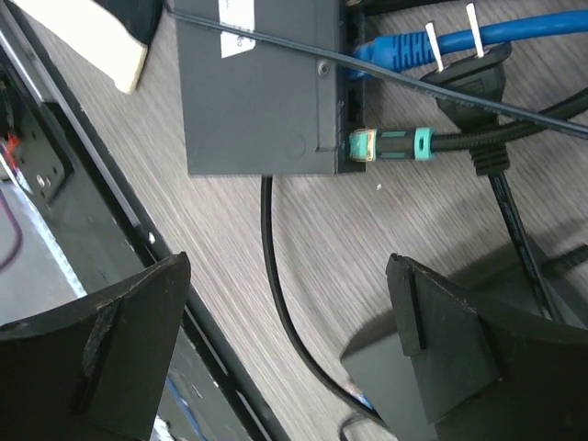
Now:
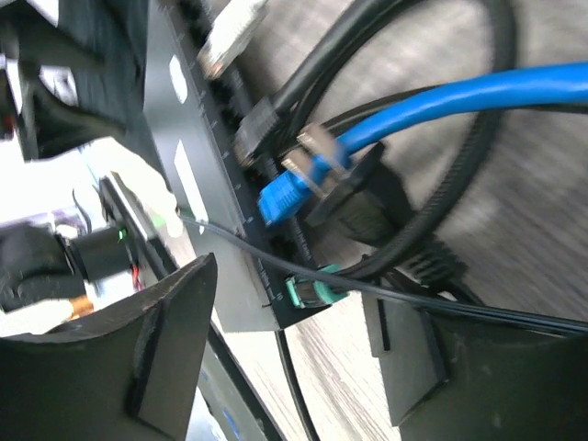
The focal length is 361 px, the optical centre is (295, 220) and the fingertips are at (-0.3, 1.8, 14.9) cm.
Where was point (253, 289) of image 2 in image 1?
[314, 128]
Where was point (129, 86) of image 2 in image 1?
out of view
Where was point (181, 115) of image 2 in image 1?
out of view
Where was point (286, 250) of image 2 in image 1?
[354, 106]
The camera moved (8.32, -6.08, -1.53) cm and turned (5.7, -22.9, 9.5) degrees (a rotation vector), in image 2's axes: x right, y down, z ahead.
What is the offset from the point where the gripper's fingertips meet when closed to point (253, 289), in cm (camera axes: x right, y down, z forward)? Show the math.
Same point in image 1: (314, 128)
Lens distortion: small
Without the rotation = (314, 128) rotated by (-5.7, 22.9, -9.5) degrees = (453, 144)
Disparity in x = 453 - 253 = 200 px
Pixels from centre = 453 - 295 = 158 px
Depth = (focal length * move right - pixels from centre * move ahead) / disparity = (361 * 8.32 - 158 * (-1.53)) / 200 = (3003.52 - (-241.74)) / 200 = 3245.26 / 200 = 16.2 cm
Right of the camera = (x - centre x) * depth / focal length = (253 - 295) * 16.2 / 361 = -1.9 cm
Down from the camera = (y - centre y) * depth / focal length = (289 - 220) * 16.2 / 361 = 3.1 cm
Offset = (right, down, depth) - fingertips = (-1.9, 3.1, 16.2) - (-0.3, 1.8, 14.9) = (-1.6, 1.3, 1.3) cm
Is that point where the fingertips would close? no
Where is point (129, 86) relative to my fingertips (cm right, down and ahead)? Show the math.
Same point in image 1: out of view, so can't triangulate
Depth by eye ~ 30.7 cm
Right of the camera ~ -14.3 cm
Down from the camera ~ -11.5 cm
Offset = (right, down, depth) - fingertips = (-14.3, -11.5, 30.7) - (-0.3, 1.8, 14.9) = (-14.0, -13.3, 15.8) cm
Is that point where the fingertips would close? no
